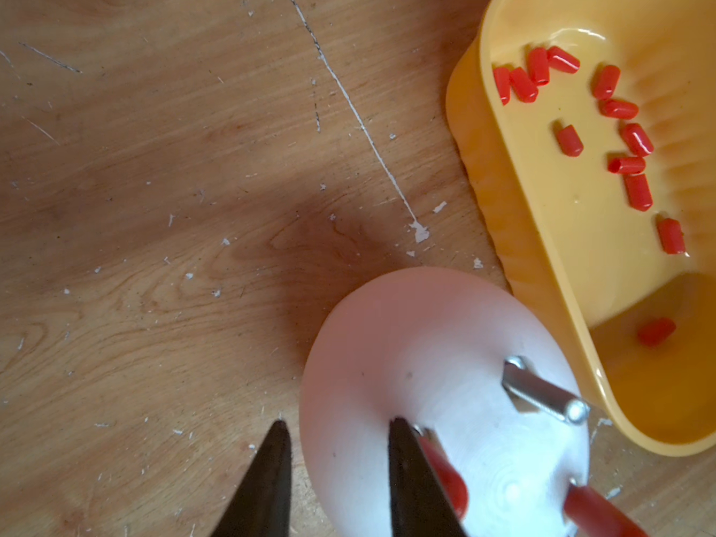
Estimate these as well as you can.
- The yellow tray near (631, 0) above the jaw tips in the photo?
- Yes.
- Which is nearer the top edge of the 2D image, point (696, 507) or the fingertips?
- The fingertips.
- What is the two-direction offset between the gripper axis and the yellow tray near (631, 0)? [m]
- 0.185 metres right, 0.109 metres up.
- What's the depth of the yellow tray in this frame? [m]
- 0.225 metres.
